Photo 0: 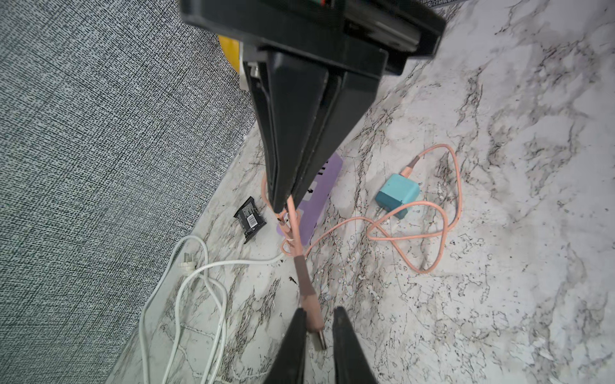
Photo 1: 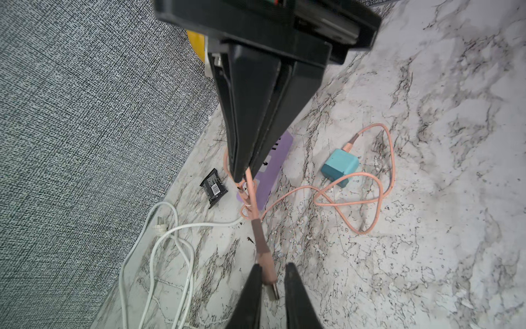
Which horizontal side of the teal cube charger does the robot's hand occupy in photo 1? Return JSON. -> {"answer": "left"}
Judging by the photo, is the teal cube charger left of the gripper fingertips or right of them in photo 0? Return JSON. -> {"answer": "right"}
